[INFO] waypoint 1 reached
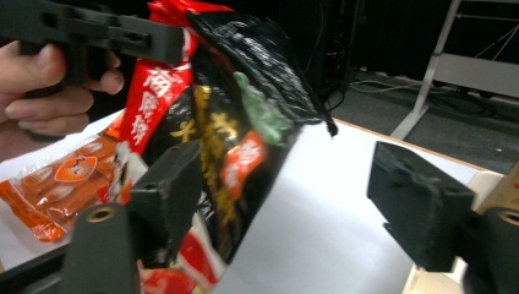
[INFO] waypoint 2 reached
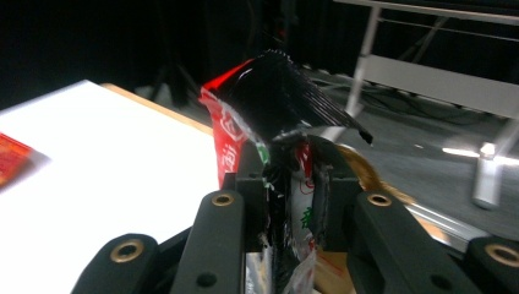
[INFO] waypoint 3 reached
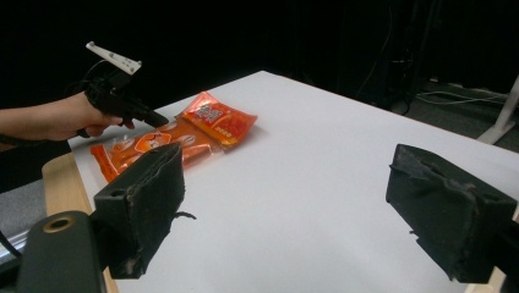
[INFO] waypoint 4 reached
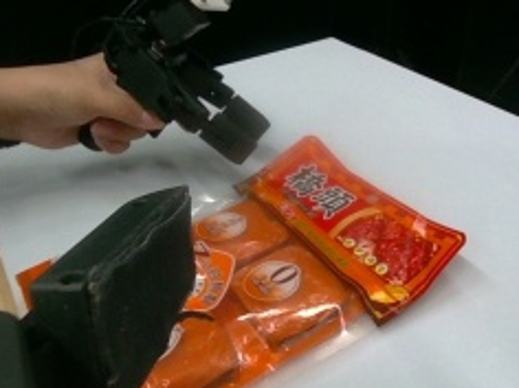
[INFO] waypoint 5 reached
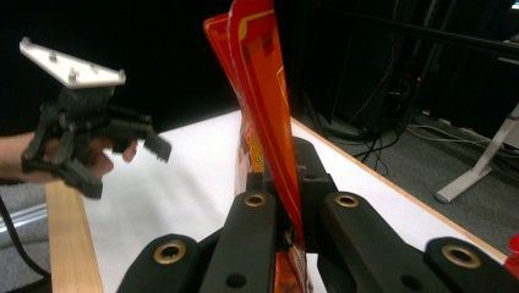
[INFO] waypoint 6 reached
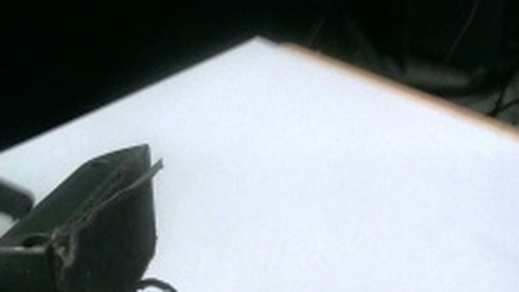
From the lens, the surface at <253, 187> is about 19.1in away.
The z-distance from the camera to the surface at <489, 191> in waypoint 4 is 15.6in.
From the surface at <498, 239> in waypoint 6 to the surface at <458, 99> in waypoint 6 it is 56.1in.
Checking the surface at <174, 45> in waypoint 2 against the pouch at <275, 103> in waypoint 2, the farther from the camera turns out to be the surface at <174, 45> in waypoint 2.
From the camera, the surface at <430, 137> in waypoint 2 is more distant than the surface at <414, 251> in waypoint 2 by 58.8in.
